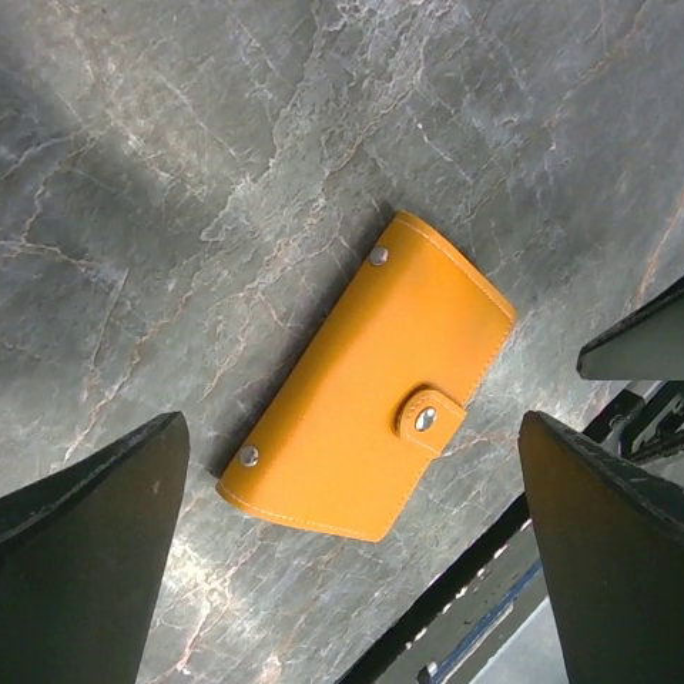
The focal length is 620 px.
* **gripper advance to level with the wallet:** 1 in
